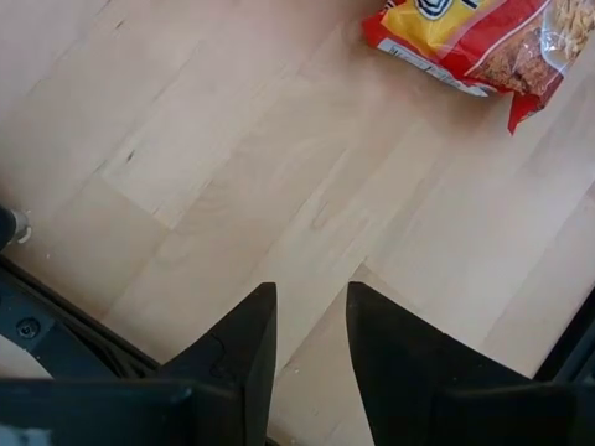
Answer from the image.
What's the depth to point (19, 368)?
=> Its depth is about 17.9 cm.
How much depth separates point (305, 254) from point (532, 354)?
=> Estimated 4.1 cm.
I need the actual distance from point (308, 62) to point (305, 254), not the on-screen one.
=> roughly 10.4 cm
